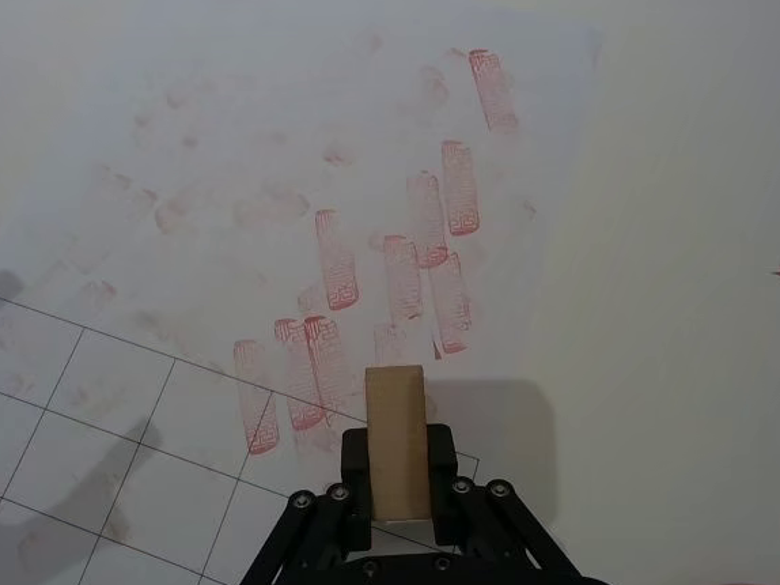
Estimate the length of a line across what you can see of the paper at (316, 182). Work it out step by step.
True size ≈ 18.3 cm
Edges: (70, 119), (544, 241)
Apparent size = √((544 - 70)² + (241 - 119)²) = 489 px
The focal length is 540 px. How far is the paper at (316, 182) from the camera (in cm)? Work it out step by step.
Distance from the camera = focal length × true size / apparent size = 540 × 18.3 / 489 = 20.2 cm
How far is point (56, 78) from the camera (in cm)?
20.7
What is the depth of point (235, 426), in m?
0.17
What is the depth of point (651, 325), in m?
0.18
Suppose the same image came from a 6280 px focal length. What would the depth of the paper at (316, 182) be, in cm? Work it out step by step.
Distance from the camera = focal length × true size / apparent size = 6280 × 18.3 / 489 = 235.0 cm
